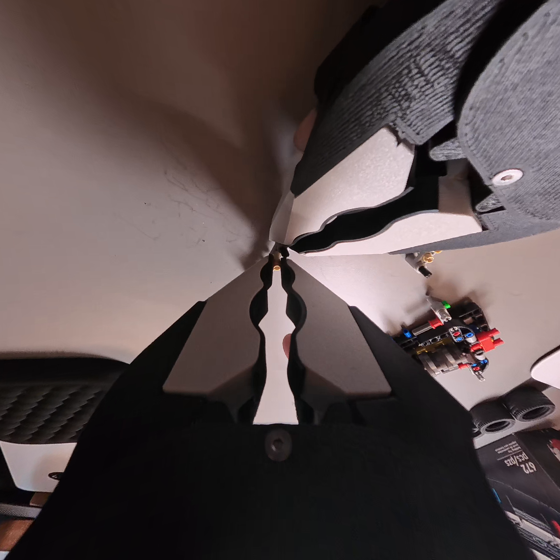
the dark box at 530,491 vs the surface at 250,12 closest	The surface at 250,12
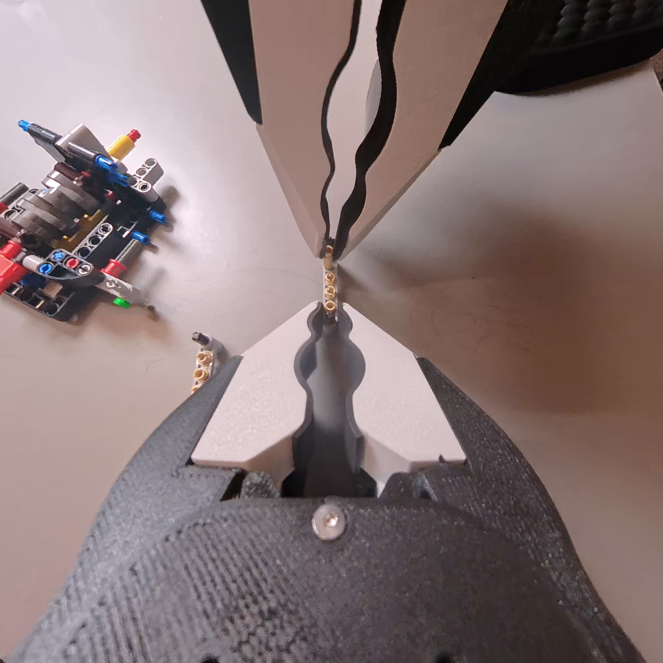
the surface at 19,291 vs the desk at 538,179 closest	The surface at 19,291
